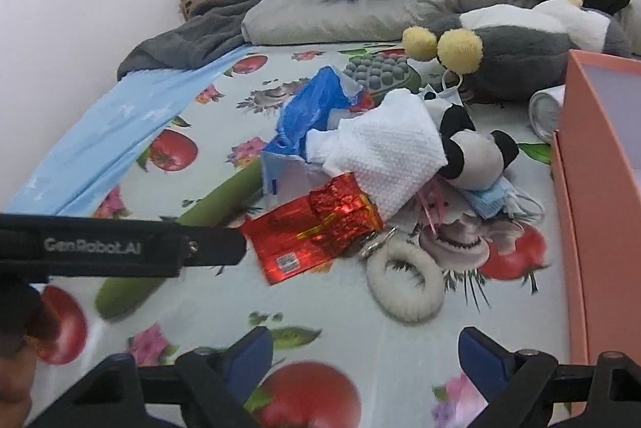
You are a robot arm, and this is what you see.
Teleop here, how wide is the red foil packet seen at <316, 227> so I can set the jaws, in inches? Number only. 2.3
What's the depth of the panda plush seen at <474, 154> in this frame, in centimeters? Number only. 30.0
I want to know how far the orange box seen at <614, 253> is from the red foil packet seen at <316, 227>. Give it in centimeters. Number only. 22.2
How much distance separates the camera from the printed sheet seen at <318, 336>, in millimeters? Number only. 265
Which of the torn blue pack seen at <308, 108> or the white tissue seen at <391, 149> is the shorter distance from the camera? white tissue
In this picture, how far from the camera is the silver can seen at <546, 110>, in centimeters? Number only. 35.9
